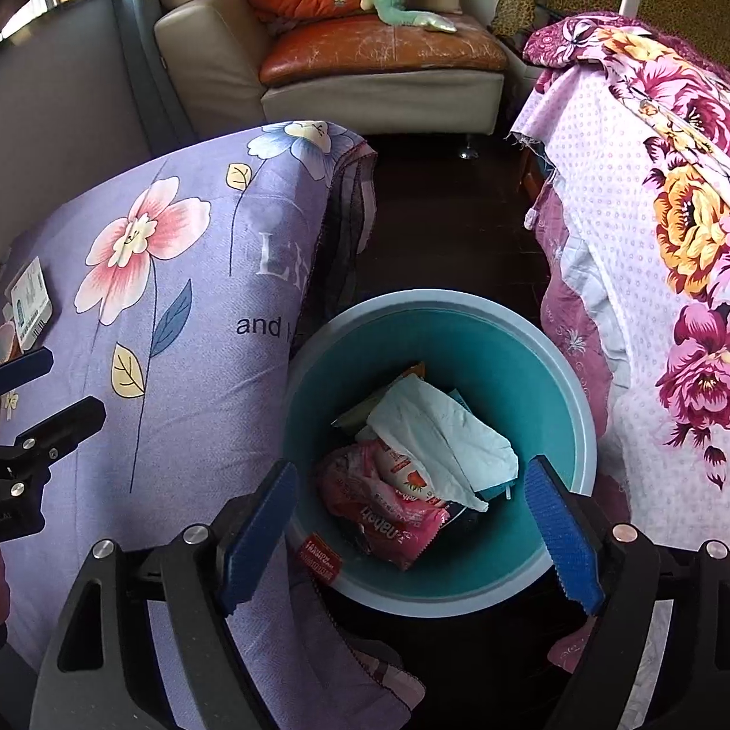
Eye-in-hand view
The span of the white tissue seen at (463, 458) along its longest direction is 0.130 meters.
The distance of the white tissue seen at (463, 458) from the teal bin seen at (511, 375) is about 0.086 meters.
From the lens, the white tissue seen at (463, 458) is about 0.314 meters away.
